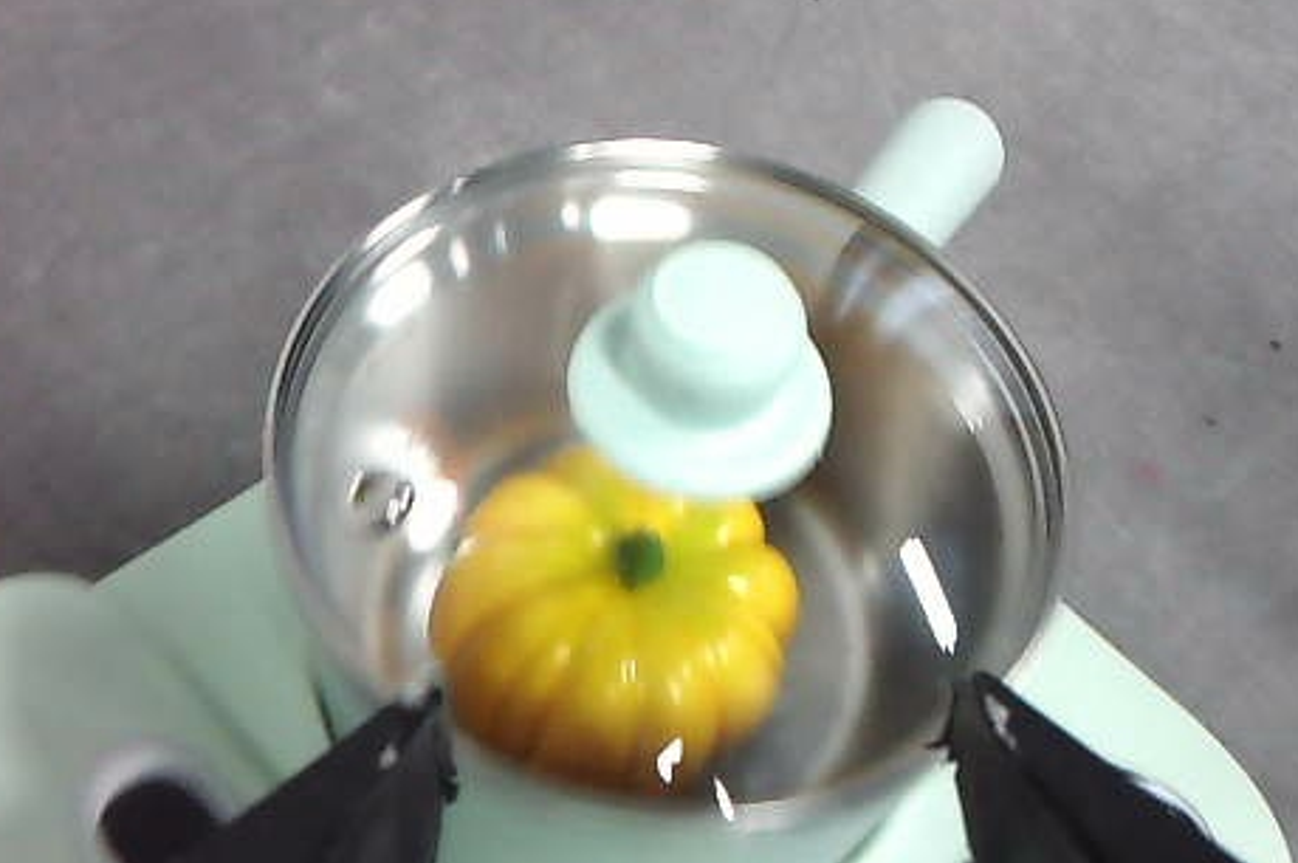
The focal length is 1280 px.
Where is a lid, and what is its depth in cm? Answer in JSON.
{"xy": [670, 415], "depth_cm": 23.1}
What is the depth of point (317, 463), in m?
0.250
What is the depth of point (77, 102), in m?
0.466
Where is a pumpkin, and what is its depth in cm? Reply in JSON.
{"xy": [616, 647], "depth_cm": 26.7}
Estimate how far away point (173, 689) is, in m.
0.277
